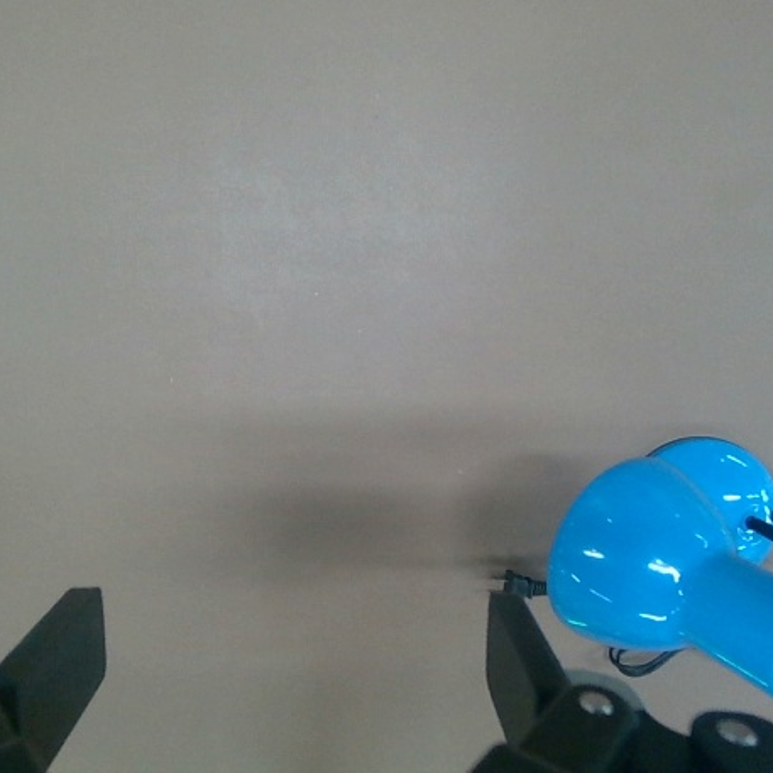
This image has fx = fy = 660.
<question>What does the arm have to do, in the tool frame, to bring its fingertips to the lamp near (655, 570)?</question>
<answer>right by 178 mm / down by 69 mm / forward by 175 mm</answer>
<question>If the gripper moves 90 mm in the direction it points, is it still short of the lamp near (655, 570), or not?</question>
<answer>yep</answer>
